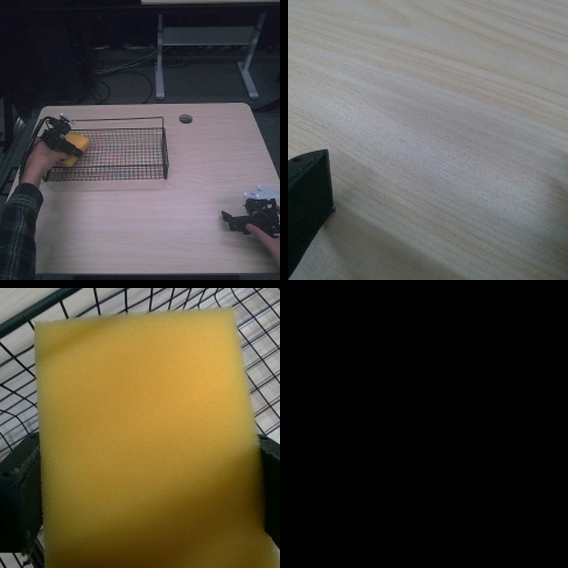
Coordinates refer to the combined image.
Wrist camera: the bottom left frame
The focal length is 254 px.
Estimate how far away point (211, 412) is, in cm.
7.9
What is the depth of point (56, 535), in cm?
7.4
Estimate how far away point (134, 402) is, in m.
0.079
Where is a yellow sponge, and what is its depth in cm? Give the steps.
Position in the image: (144, 446)
Opposite edges: (41, 449), (256, 438)
Size in the image = √((256 − 41)² + (449 − 438)²) = 215 px
True size ≈ 6.8 cm
Distance = focal length × true size / size in the image = 254 × 6.8 / 215 = 8.0 cm
